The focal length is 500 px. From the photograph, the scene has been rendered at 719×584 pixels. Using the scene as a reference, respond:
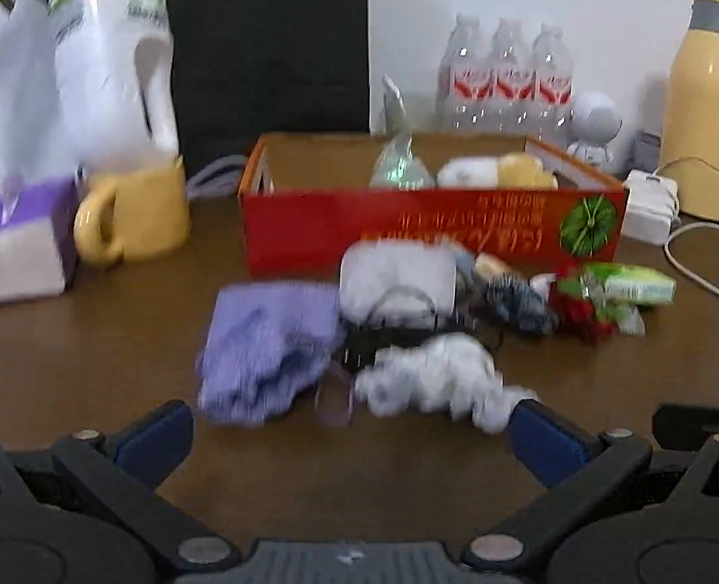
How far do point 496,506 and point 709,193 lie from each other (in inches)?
21.78

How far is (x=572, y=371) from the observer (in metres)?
0.285

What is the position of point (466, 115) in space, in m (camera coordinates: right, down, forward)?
(0.147, -0.241, 0.646)

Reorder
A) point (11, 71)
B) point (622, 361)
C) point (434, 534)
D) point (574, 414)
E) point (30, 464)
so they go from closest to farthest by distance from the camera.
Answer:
1. point (30, 464)
2. point (434, 534)
3. point (574, 414)
4. point (622, 361)
5. point (11, 71)

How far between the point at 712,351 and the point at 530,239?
17.7cm

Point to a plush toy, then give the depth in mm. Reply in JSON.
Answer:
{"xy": [496, 172], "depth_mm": 520}

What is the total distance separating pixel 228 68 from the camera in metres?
0.548

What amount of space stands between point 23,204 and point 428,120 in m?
0.531

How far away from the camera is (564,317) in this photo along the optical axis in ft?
1.005

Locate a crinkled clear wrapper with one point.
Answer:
(399, 165)

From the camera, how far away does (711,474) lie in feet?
0.235

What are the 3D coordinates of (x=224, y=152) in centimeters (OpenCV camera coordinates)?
(-16.8, -17.4, 59.3)

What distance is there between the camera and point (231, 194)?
0.579 metres

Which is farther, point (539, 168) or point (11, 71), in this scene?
point (11, 71)

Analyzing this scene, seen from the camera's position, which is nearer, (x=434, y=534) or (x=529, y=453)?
(x=529, y=453)

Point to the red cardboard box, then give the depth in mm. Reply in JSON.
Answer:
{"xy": [433, 228], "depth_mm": 387}

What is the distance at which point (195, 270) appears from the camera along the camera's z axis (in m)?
0.404

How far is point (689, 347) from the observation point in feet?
0.986

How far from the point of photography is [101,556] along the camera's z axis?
5.3 cm

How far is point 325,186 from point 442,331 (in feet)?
1.190
